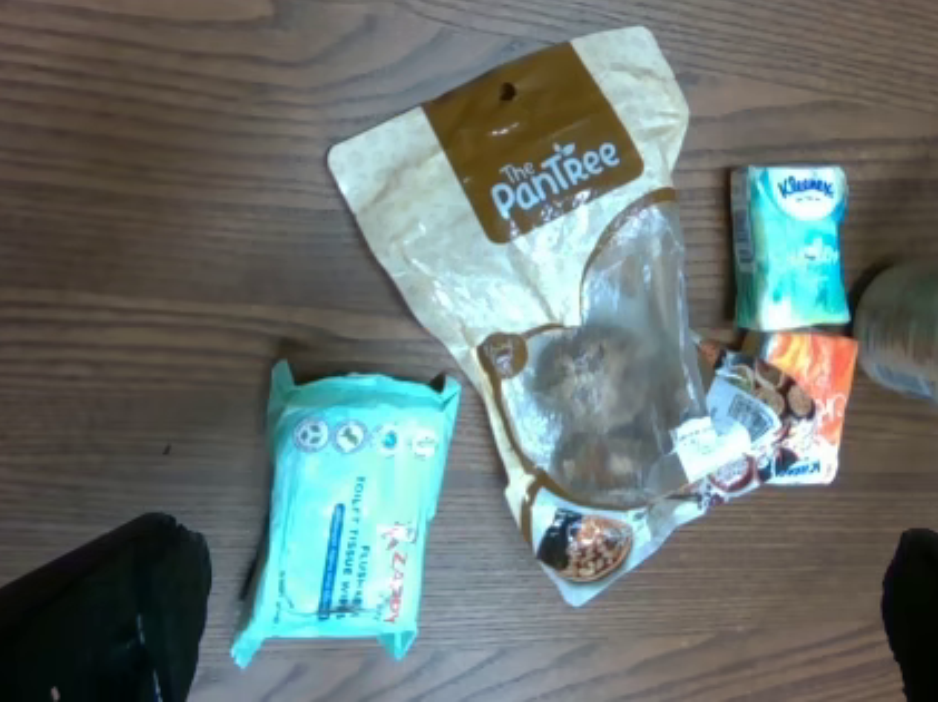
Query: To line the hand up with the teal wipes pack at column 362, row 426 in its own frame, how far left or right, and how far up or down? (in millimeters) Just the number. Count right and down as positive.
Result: (-72, 102)
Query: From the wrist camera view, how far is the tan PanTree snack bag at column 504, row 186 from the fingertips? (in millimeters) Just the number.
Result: 206
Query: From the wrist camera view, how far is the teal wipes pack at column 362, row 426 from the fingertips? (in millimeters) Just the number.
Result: 211
